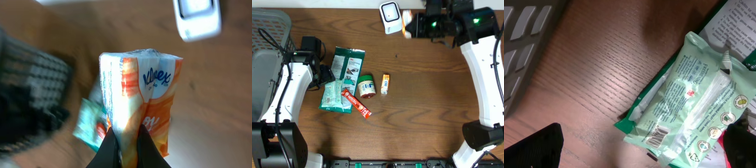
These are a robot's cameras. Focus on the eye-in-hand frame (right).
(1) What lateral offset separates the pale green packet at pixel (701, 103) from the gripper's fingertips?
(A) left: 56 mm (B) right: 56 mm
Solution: (B)
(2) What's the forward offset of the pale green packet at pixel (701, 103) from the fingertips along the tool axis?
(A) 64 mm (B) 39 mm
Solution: (A)
